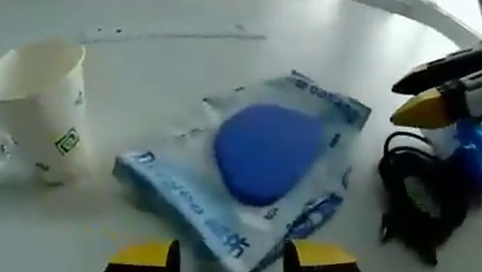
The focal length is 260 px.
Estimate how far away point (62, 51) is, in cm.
14.6
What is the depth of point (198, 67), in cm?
28.6
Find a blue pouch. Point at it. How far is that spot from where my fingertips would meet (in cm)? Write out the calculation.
Where the fingertips would meet: at (243, 218), depth ~ 12.4 cm
Blue pouch: at (255, 178), depth ~ 17.0 cm
Ahead = object depth - fingertip depth = 17.0 - 12.4 = 4.6 cm
Right of the fingertips ~ 0.8 cm
Down from the fingertips ~ -1.1 cm
Straight-line distance = sqrt(ahead**2 + right**2 + down**2) = sqrt(4.6**2 + 0.8**2 + (-1.1)**2) = 4.8 cm
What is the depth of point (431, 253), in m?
0.142
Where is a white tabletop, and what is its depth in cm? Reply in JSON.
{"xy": [170, 52], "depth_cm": 30.5}
